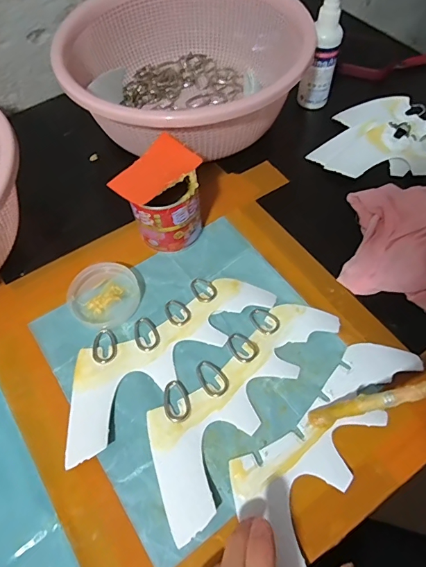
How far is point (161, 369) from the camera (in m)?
0.37
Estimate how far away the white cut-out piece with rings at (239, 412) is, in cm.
34.5
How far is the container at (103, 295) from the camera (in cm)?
39.8
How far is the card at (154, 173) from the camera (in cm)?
38.8
